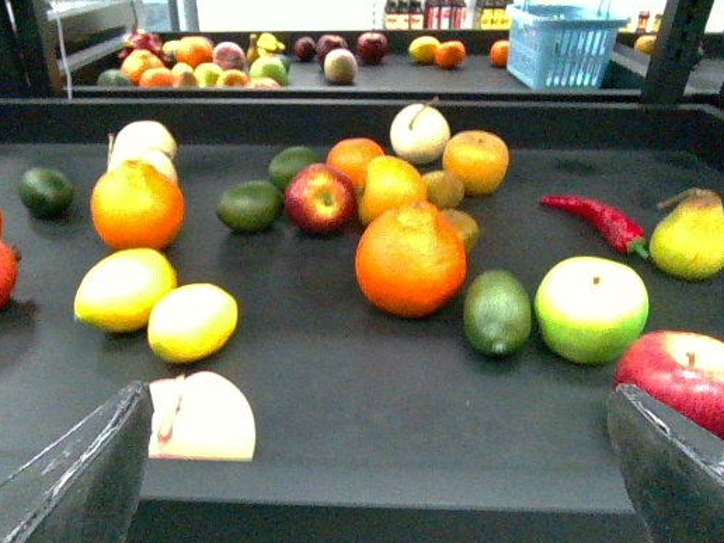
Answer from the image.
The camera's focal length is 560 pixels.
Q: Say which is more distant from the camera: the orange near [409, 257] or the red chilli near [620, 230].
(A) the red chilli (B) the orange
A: A
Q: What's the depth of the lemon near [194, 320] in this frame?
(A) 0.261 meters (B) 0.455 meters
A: B
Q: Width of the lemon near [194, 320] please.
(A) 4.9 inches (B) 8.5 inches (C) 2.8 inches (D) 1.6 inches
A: C
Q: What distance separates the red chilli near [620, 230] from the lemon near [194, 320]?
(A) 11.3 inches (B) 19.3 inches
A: B
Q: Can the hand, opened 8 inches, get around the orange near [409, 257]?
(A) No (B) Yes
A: B
